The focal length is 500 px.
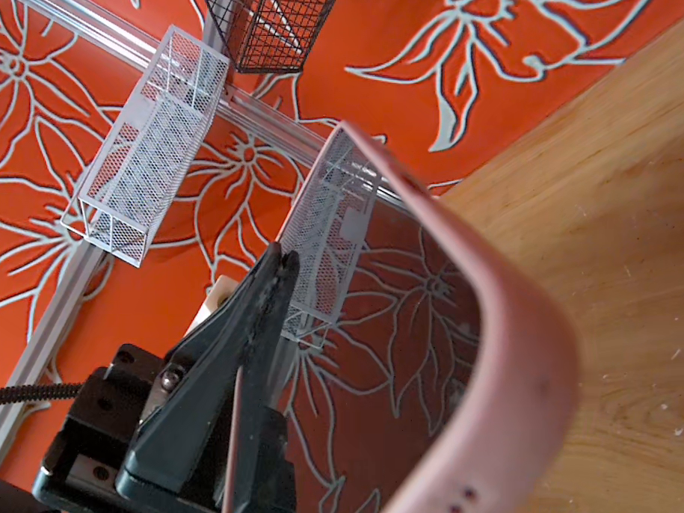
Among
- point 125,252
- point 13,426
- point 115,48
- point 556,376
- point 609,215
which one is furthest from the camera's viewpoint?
point 115,48

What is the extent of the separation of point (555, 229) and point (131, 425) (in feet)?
1.421

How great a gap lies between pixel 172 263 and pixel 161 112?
0.195 m

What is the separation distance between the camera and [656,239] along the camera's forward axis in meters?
0.397

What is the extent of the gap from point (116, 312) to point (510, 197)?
517 millimetres

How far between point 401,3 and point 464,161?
0.237 metres

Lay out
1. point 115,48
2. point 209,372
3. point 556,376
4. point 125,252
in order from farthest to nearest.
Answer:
point 115,48 > point 125,252 > point 209,372 > point 556,376

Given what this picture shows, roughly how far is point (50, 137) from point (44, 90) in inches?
2.74

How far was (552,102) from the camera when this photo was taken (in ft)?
2.131

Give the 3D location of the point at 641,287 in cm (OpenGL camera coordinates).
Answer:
(19.8, -2.3, -38.5)

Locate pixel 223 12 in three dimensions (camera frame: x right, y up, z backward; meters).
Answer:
(-0.151, 0.277, -0.639)

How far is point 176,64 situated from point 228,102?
0.128 metres

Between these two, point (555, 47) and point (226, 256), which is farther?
point (226, 256)

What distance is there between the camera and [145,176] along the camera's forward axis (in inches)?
24.98

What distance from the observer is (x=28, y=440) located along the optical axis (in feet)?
1.811

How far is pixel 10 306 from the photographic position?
602mm

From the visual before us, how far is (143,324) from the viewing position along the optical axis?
67.1 centimetres

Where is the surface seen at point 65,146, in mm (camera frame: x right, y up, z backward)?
(-406, 151, -697)

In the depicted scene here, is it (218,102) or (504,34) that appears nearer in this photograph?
(504,34)

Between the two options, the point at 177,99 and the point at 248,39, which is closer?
the point at 248,39

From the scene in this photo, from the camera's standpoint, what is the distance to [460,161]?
2.549ft

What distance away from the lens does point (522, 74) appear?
636mm

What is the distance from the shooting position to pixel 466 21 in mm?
608
